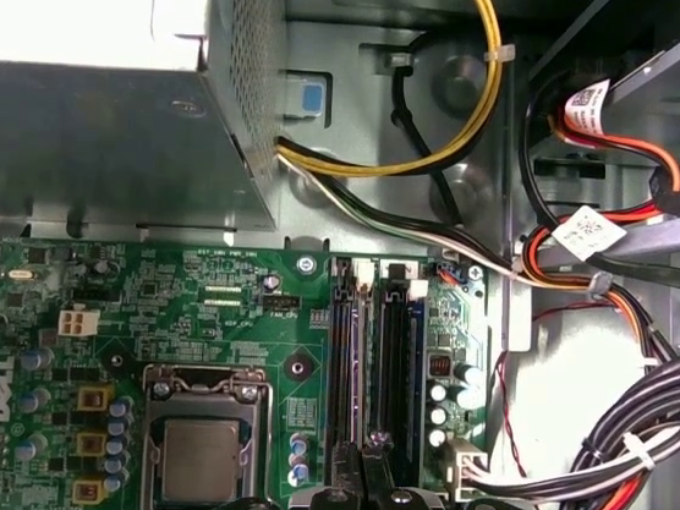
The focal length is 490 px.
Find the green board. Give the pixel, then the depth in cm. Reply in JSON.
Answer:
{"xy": [235, 317], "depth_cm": 20.3}

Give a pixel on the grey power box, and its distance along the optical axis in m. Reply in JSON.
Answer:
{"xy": [88, 96], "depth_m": 0.076}

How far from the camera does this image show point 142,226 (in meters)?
0.208

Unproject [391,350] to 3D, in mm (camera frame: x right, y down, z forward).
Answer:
(21, 39, 197)

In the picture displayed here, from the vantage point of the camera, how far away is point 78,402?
0.614 ft

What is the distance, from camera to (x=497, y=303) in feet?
0.716

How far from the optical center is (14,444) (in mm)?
192

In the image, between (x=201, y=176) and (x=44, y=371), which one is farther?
(x=44, y=371)

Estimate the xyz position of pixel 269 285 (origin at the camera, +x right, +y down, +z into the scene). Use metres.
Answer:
(-0.029, 0.013, 0.196)

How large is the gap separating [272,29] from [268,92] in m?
0.022

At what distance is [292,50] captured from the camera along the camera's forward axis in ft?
0.747

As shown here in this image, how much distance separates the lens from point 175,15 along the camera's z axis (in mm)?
67

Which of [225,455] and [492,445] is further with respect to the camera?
[492,445]

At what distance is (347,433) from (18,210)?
15.8 centimetres

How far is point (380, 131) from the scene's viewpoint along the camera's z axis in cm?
22.5

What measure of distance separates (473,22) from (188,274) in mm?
170

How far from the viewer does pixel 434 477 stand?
0.192m

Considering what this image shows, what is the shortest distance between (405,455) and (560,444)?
81 millimetres

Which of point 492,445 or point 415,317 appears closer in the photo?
point 415,317
